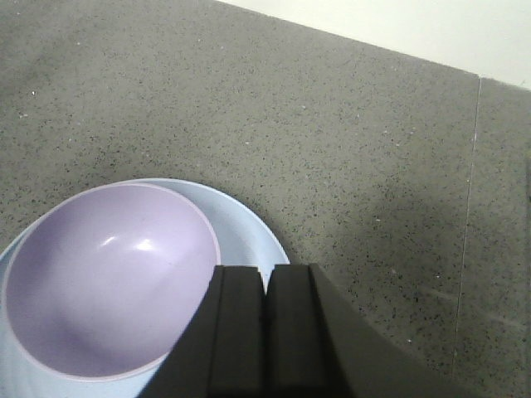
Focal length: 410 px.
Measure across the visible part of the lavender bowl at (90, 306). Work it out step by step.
True size ≈ 13.1 cm
Edges: (55, 372), (156, 186)
Apparent size = sqrt((156 - 55)^2 + (372 - 186)^2) = 212 px
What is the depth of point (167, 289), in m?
0.306
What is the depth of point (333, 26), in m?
0.526
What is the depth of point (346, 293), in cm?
33.2
